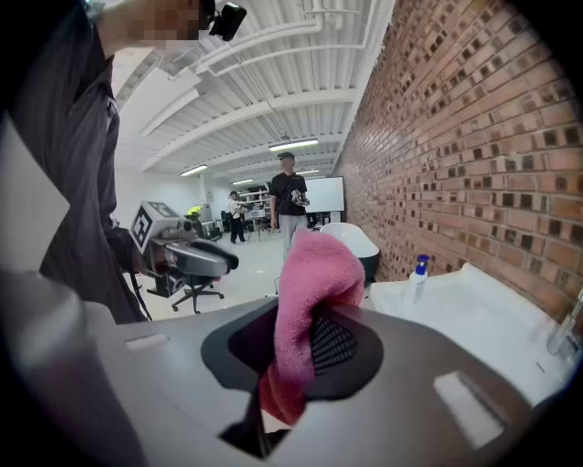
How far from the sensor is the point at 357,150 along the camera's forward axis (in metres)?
1.995

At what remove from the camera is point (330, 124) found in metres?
2.796

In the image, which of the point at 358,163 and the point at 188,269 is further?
the point at 358,163

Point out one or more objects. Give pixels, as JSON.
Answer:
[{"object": "white ceiling", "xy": [273, 82]}]

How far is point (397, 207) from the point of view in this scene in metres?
1.037

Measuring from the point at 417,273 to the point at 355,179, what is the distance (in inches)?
94.51

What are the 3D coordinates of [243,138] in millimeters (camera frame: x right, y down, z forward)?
(-1292, -2380, 3067)

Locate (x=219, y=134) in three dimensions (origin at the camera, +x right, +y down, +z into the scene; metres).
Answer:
(-1.770, -2.271, 2.653)

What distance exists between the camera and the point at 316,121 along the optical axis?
8.794 feet

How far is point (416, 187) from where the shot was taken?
742 mm

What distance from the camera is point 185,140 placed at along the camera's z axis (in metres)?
2.323

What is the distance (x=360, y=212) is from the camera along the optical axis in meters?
2.218

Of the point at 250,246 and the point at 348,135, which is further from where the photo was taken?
the point at 250,246

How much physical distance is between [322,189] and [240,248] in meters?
2.695

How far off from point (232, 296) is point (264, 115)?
10.829 feet

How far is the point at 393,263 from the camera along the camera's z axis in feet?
3.689

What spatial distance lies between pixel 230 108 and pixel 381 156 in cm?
264.2
